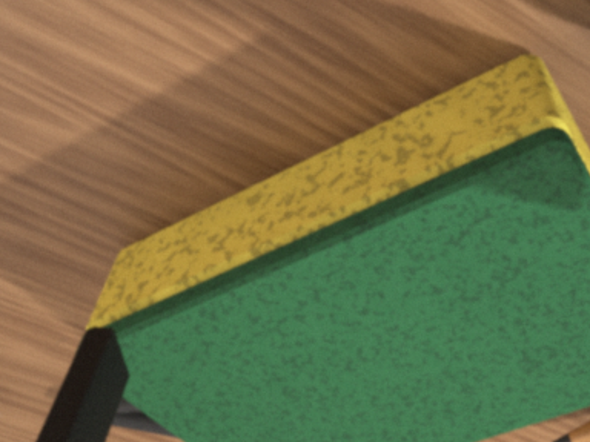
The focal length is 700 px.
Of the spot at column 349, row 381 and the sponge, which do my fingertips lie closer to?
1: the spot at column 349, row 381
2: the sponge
2

